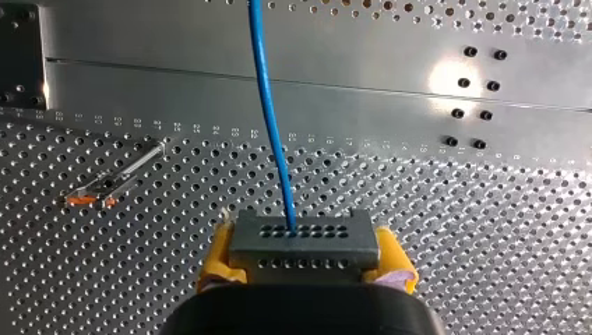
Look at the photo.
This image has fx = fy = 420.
Q: What depth would a depth sensor at the camera report for the spot at (415, 175)?
A: 17.9 inches
Q: Measure how far the spot at (226, 90) and the spot at (559, 296) are from each other.
A: 17.9 inches
Q: Tell me the distance between the camera and the spot at (226, 90).
A: 16.7 inches
Q: The spot at (165, 198) to the spot at (228, 124), how far?
A: 4.3 inches
Q: From this vantage point, how far off is the spot at (203, 215)?
A: 18.4 inches
Q: Depth of the spot at (165, 198) from the viewer?
A: 18.1 inches
